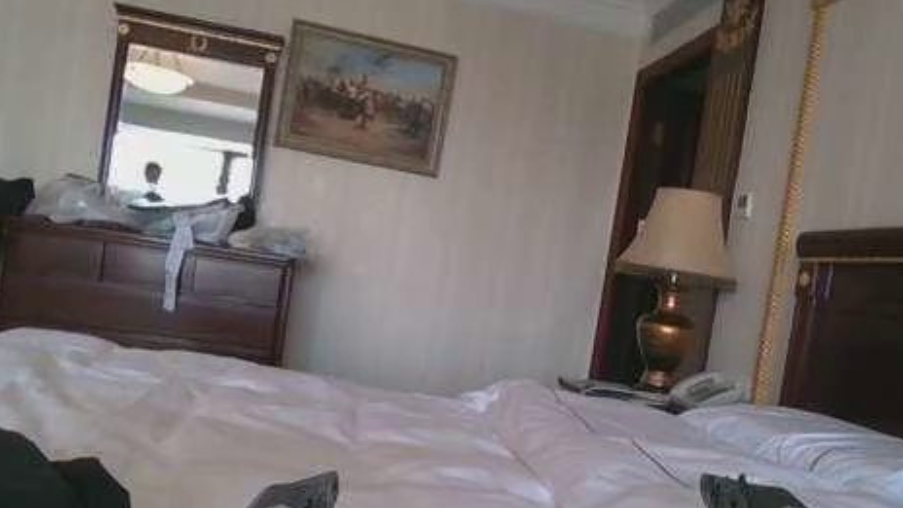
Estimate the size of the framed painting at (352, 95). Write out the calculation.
Real span ≈ 79.5 cm
Opposite edges: (285, 82), (445, 114)
Apparent span = √((445 - 285)² + (114 - 82)²) = 163 px
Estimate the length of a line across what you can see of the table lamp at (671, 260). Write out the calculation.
Real span ≈ 60.1 cm
Opposite edges: (661, 189), (686, 355)
Apparent span = √((686 - 661)² + (355 - 189)²) = 168 px
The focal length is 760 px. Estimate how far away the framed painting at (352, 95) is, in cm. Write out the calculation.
Depth = focal length · real span / apparent span = 760 · 79.5 / 163 = 370.7 cm
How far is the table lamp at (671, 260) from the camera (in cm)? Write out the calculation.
Depth = focal length · real span / apparent span = 760 · 60.1 / 168 = 271.9 cm
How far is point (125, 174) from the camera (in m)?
3.518
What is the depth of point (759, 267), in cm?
264.7
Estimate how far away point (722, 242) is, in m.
2.664
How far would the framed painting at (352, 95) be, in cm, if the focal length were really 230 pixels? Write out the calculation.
Depth = focal length · real span / apparent span = 230 · 79.5 / 163 = 112.2 cm
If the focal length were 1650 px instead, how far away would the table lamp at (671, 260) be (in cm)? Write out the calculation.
Depth = focal length · real span / apparent span = 1650 · 60.1 / 168 = 590.3 cm
